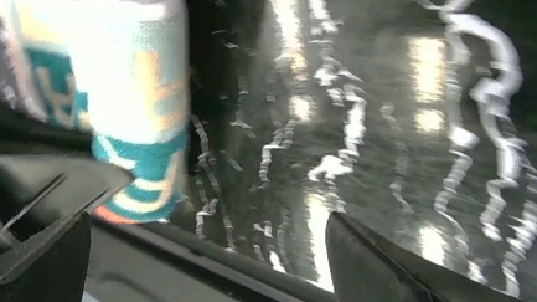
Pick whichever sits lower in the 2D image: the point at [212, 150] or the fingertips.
the fingertips
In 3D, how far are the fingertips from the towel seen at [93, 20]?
approximately 3.9 in
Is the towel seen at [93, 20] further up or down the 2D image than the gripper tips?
up
